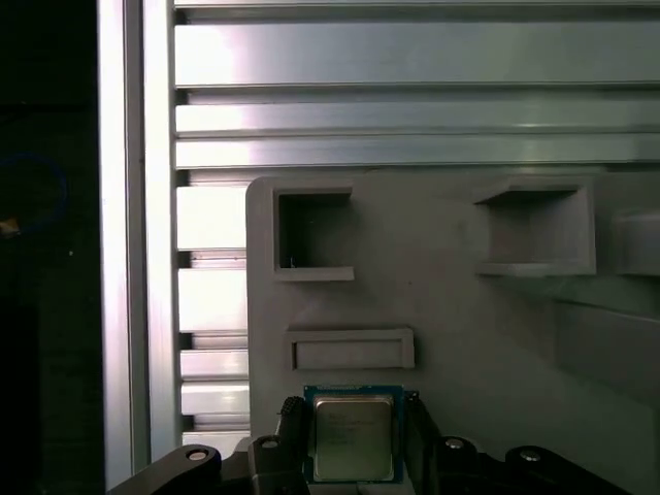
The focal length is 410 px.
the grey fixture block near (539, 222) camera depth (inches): 7
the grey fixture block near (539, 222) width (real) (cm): 5
